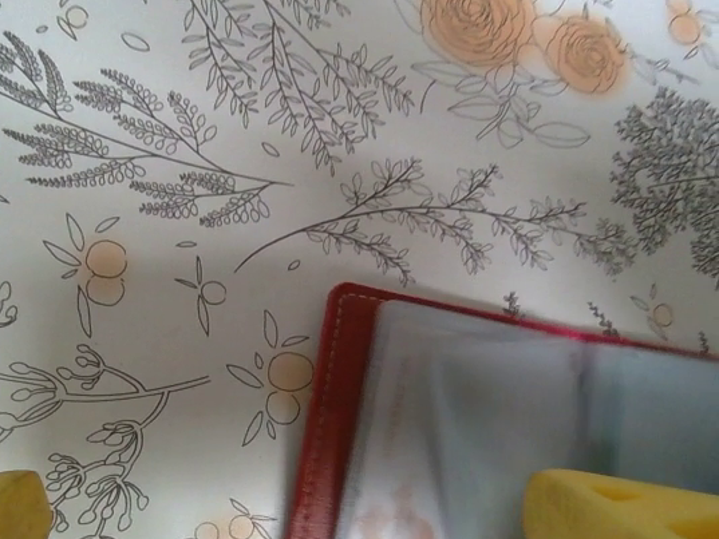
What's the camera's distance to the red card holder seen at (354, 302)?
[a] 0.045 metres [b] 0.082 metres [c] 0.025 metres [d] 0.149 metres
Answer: [d] 0.149 metres
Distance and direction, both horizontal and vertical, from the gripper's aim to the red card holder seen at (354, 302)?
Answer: 0.015 metres right / 0.006 metres up
